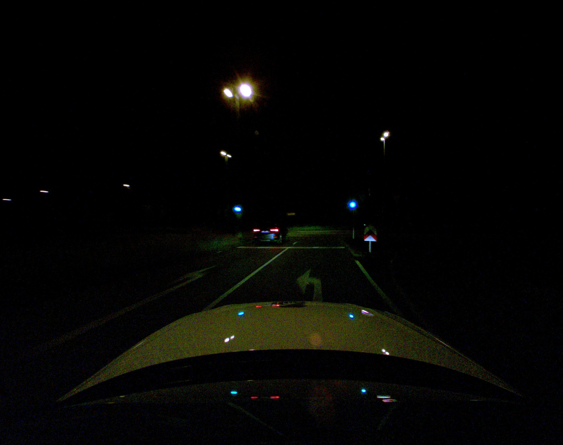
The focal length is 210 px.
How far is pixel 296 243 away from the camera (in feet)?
46.9

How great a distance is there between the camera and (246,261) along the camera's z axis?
319 inches

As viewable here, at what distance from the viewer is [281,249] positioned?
11.4 m

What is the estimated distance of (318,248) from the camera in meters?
11.5

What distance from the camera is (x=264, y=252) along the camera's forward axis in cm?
1037

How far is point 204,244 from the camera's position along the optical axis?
9903 mm

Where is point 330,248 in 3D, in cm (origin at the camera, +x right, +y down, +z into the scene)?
(247, 149, 1150)

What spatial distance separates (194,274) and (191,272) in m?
0.24

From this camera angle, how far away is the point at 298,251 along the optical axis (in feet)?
35.8

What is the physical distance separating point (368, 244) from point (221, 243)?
7940 mm

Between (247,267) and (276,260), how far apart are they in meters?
1.45

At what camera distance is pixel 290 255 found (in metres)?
9.48

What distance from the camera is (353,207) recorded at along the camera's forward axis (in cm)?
3957

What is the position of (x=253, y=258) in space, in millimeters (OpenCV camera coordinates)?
(-1357, 1526, 8866)

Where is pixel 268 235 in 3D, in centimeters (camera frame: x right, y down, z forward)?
(-111, 90, 1344)
